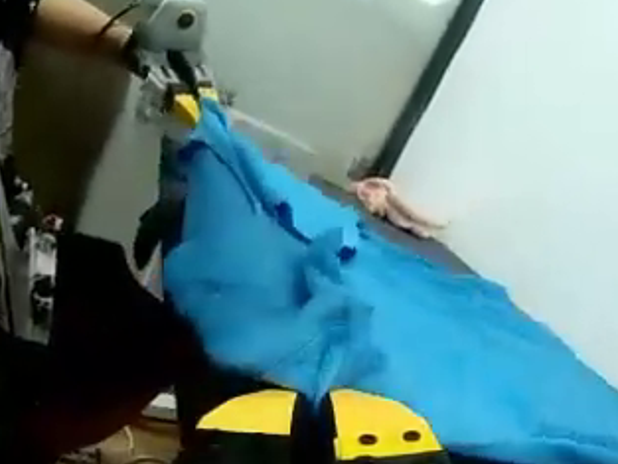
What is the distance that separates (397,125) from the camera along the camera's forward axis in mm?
1231

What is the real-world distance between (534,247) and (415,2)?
785 millimetres

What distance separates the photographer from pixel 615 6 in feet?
2.19

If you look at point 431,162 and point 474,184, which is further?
point 431,162

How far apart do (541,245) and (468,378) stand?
569 millimetres

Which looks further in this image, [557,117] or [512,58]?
[512,58]

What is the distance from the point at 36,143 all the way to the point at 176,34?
2.529 feet

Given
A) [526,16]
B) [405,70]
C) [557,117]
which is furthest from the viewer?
[405,70]

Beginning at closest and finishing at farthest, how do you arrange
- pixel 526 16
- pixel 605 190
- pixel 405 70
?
pixel 605 190
pixel 526 16
pixel 405 70

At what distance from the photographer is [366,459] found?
0.08 m

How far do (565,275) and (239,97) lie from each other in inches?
34.93

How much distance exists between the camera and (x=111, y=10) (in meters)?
0.84

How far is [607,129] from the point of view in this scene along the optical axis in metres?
0.66

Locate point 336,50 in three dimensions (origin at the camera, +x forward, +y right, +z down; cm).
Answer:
(107.2, 7.5, -50.0)

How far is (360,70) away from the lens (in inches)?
44.09

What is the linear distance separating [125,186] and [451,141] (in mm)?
918

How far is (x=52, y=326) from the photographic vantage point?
389mm

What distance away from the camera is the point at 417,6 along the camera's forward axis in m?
1.07

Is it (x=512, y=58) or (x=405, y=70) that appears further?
(x=405, y=70)

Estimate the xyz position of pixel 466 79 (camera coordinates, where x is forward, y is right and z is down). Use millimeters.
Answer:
(1073, 452, -429)

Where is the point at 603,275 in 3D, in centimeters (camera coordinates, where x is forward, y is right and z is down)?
(61.6, 52.9, 9.1)

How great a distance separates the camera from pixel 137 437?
101.1cm

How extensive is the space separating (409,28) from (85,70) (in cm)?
91.9
